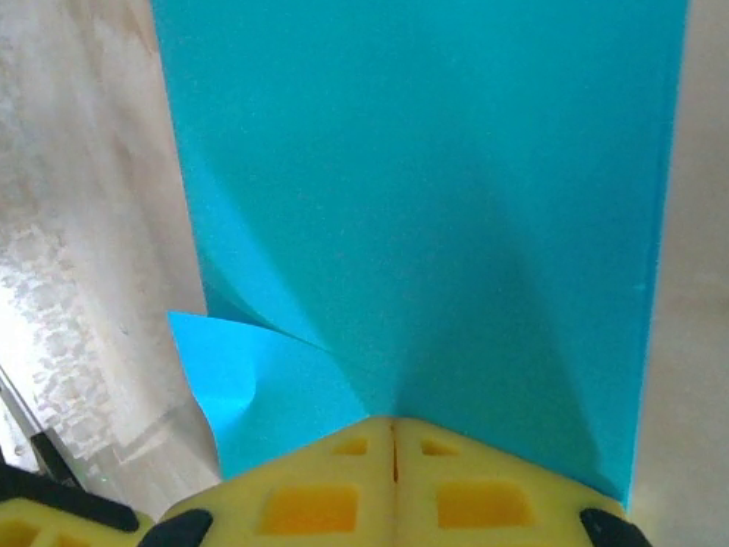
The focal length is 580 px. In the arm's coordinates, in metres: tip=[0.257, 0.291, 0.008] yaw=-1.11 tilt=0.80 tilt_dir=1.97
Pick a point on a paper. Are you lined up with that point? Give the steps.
Paper: pixel (422, 65)
Where the gripper would land if lowered vertically: (403, 442)
Gap right in the image ≈ 0.002 m
Gap up in the image ≈ 0.059 m
Image right, in the arm's axes = (cos(yaw), sin(yaw)) = (cos(-1.11), sin(-1.11)) = (0.445, -0.896)
Image up, in the arm's axes = (-sin(yaw), cos(yaw)) = (0.896, 0.445)
Move = gap right × image right + gap up × image up = 0.002 × (0.445, -0.896) + 0.059 × (0.896, 0.445) = (0.054, 0.024) m
Target = tip + move = (0.257, 0.291) + (0.054, 0.024) = (0.311, 0.315) m
Distance to move = √(0.054² + 0.024²) = 0.059 m
Lined up (within 0.02 m)? 0.059 ≥ 0.02, so no
